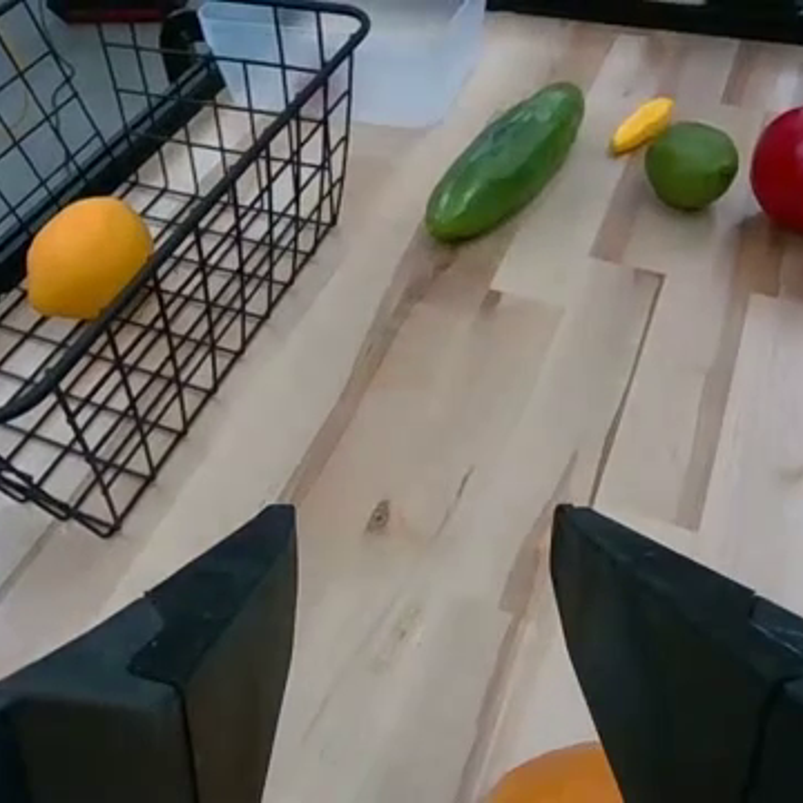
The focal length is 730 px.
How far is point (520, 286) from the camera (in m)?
0.40
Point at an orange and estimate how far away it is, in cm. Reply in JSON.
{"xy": [90, 248], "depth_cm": 38.2}
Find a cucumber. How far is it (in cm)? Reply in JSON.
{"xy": [505, 166], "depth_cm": 42.0}
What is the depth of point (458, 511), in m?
0.32
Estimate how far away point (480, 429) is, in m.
0.35
